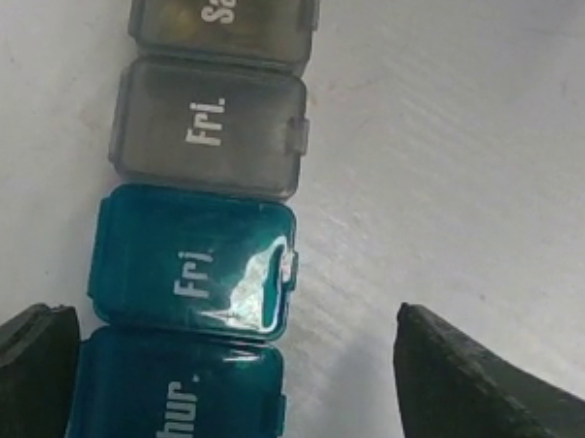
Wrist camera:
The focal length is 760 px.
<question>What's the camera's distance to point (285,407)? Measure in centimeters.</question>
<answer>16.9 cm.</answer>
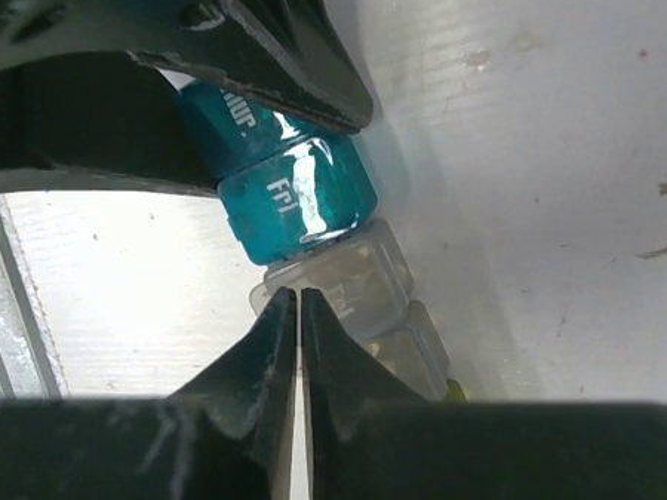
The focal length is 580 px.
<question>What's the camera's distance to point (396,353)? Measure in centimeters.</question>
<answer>16.9 cm.</answer>
